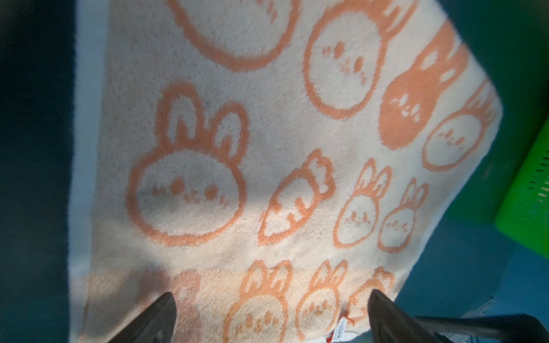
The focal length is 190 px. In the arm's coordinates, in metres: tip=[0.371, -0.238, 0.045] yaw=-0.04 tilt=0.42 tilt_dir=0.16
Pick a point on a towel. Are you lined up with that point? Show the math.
Towel: at (284, 131)
Going straight down, the gripper lands at: (253, 254)
Gap right in the picture ~ 0.018 m
Gap up in the picture ~ 0.067 m
Picture right, in the arm's axes = (cos(yaw), sin(yaw)) = (cos(-0.04), sin(-0.04)) = (0.999, -0.040)
Picture up, in the arm's axes = (-sin(yaw), cos(yaw)) = (0.040, 0.999)
Move = gap right * picture right + gap up * picture up = 0.018 * (0.999, -0.040) + 0.067 * (0.040, 0.999) = (0.021, 0.066) m
Target = tip + move = (0.371, -0.238) + (0.021, 0.066) = (0.392, -0.172) m
Length of the move = sqrt(0.021**2 + 0.066**2) = 0.069 m
Lined up (within 0.02 m)? 0.069 >= 0.02, so no
